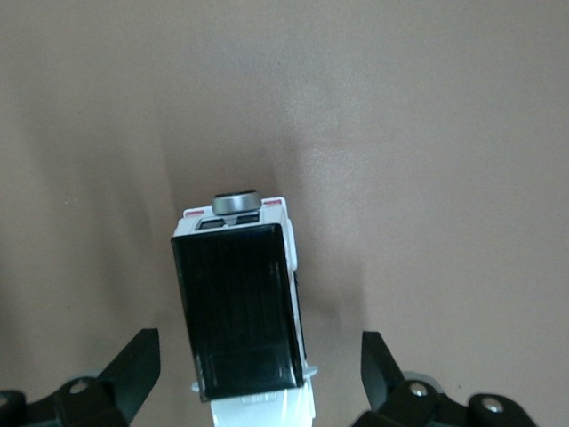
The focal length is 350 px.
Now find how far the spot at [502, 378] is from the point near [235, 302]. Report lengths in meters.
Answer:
approx. 0.176 meters
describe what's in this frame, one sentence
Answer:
A white device with a glossy black panel and a silver knob-like part on its end sits on a plain beige-grey surface, with two black gripper fingers at the bottom corners.
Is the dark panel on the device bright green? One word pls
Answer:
Black
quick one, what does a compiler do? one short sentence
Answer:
It translates source code into another form, usually machine code, that a computer can run.
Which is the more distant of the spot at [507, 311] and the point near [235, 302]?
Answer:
the spot at [507, 311]
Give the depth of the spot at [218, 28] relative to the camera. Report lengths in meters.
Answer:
approx. 0.166 meters
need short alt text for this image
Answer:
A white and black device between two black gripper fingers over a plain beige surface.
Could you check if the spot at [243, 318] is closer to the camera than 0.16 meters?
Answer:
yes
